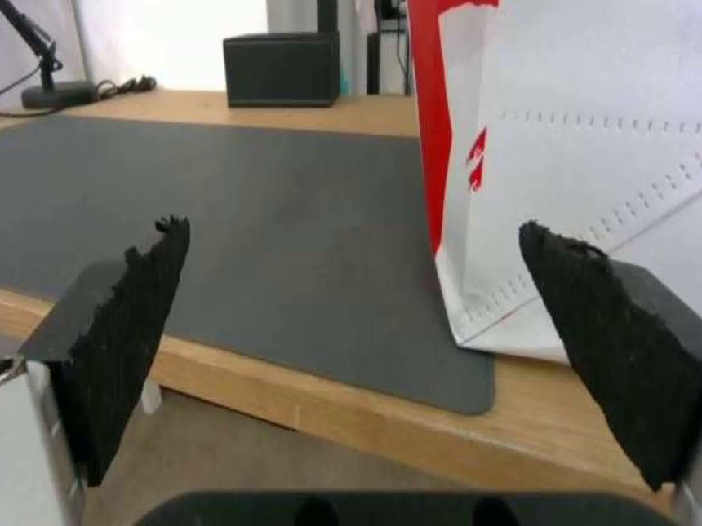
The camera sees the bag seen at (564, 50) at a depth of 178 mm.
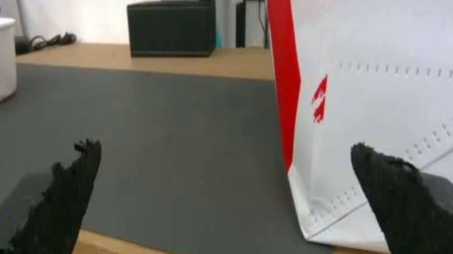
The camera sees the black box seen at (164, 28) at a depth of 737 mm.
